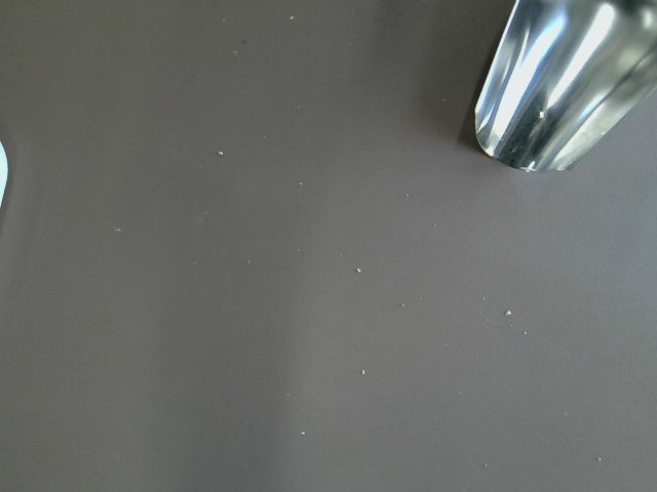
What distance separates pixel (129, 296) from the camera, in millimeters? I'd say 318mm.
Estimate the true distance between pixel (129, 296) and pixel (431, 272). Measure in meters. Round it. About 0.20m apart.
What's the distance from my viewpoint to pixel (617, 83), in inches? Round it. 11in from the camera.
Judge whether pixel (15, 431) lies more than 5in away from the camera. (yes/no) yes
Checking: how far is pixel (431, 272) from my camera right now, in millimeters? I'd estimate 312mm.
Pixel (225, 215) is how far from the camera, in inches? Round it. 12in, roughly.
